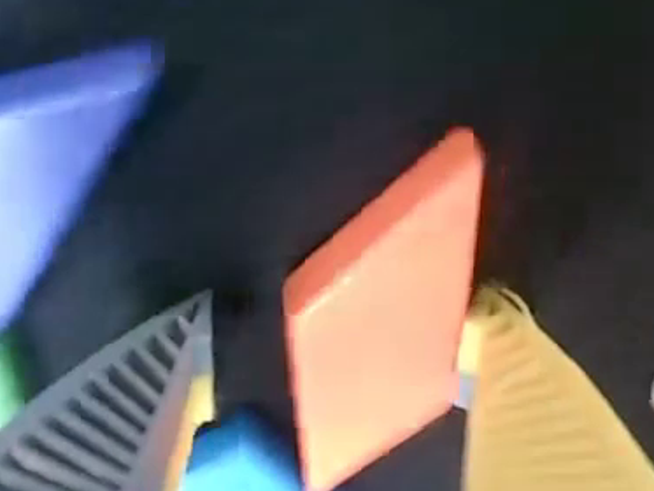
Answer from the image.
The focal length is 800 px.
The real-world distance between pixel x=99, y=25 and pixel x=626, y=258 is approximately 8cm.
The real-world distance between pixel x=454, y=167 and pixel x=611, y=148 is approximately 2cm.
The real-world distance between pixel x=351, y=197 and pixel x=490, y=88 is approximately 2cm.
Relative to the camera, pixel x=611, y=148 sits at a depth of 11cm.
